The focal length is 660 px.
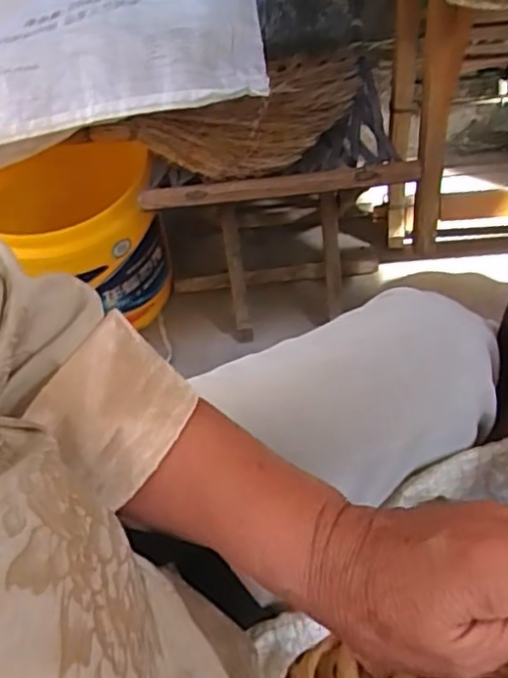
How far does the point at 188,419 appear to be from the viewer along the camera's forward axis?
0.311 m

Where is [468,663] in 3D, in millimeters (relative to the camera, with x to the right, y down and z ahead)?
(77, 115, 252)

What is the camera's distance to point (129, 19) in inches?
28.58

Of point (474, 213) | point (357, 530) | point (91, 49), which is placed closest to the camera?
point (357, 530)

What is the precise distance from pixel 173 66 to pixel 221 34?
0.078m

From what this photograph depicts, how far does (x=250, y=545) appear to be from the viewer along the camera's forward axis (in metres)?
0.290

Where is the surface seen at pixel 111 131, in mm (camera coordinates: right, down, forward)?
(-182, -266, 820)

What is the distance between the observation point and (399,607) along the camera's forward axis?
0.256m

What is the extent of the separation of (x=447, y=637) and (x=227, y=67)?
602 mm

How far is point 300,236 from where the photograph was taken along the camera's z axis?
3.603 ft

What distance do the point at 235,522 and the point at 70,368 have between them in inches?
3.84

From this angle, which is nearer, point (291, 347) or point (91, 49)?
point (291, 347)

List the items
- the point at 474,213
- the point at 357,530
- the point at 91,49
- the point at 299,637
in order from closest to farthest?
the point at 357,530 → the point at 299,637 → the point at 91,49 → the point at 474,213

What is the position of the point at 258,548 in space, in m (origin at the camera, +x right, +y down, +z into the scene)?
(0.002, 0.085, 0.288)

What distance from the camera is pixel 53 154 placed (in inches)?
41.04

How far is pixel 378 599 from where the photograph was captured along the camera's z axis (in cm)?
26.2

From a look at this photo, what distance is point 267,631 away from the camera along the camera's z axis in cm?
44.7

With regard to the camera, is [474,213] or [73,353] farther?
[474,213]

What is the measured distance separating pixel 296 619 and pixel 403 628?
207 millimetres

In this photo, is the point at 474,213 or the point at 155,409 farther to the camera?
the point at 474,213

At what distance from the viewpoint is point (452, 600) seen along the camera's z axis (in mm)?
247

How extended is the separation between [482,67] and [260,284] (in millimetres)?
453

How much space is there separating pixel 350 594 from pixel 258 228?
0.877 metres
